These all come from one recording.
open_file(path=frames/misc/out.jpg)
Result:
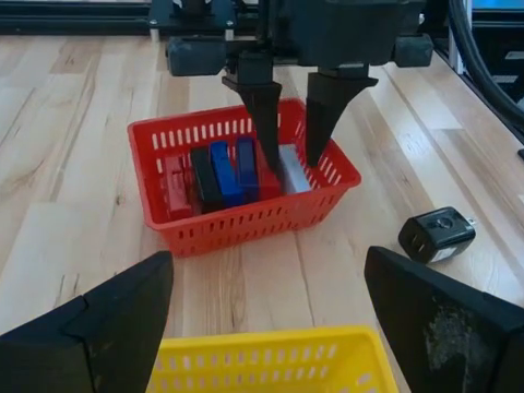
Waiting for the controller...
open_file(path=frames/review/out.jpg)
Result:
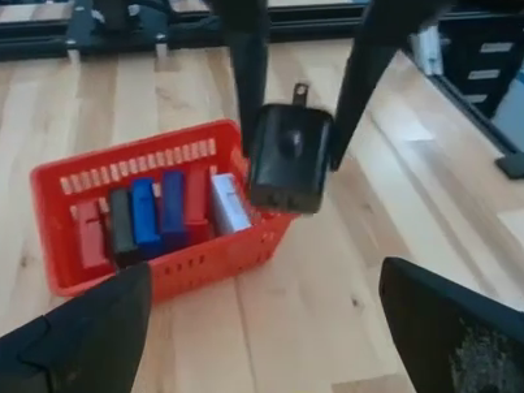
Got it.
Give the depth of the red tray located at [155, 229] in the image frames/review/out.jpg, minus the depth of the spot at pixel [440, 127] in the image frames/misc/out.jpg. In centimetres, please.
-13.7
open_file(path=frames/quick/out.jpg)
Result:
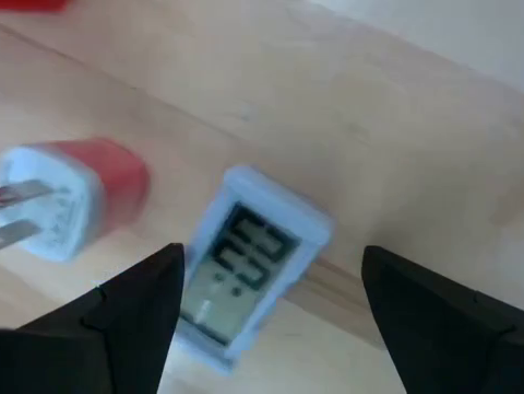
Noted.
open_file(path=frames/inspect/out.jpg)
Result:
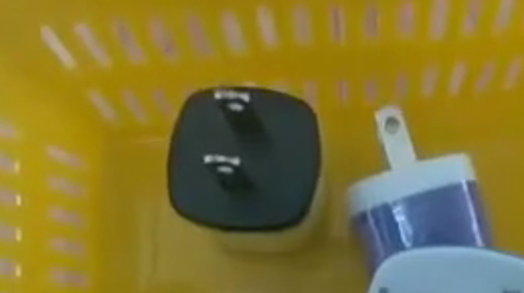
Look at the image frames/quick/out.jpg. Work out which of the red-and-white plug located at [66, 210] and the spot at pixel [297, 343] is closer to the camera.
red-and-white plug located at [66, 210]
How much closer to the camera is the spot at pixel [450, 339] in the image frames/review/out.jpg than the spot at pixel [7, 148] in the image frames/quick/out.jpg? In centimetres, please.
5.1
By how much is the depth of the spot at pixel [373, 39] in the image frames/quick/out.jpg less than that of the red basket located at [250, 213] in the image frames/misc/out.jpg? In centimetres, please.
14.2
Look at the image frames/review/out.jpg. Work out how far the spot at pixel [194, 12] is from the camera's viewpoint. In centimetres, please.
57.9
